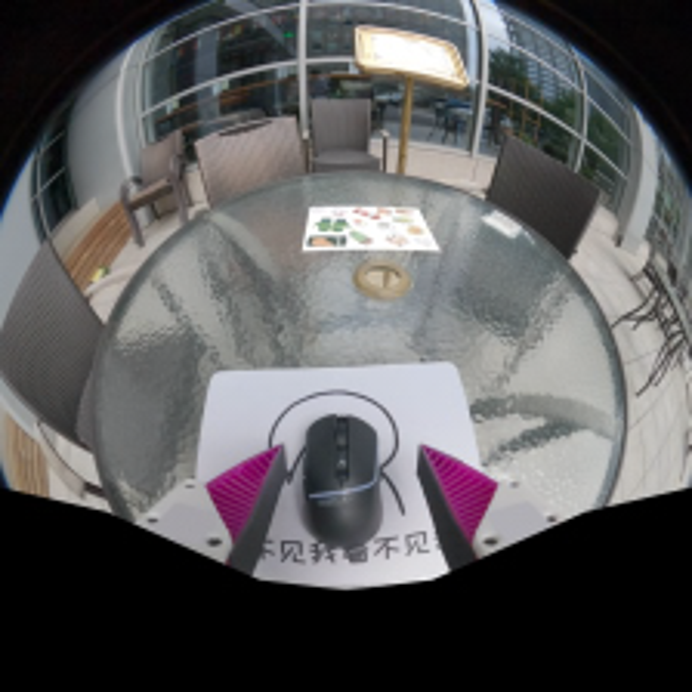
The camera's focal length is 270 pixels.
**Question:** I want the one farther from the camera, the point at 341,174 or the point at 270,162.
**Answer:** point at 270,162

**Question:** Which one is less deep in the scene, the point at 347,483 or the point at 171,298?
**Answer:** point at 347,483

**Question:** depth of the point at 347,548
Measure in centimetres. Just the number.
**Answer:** 17.2

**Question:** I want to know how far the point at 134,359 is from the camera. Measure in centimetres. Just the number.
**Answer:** 28.7

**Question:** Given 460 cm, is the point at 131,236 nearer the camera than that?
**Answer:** yes

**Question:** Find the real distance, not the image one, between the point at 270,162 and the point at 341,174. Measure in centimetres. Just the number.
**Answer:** 68.4

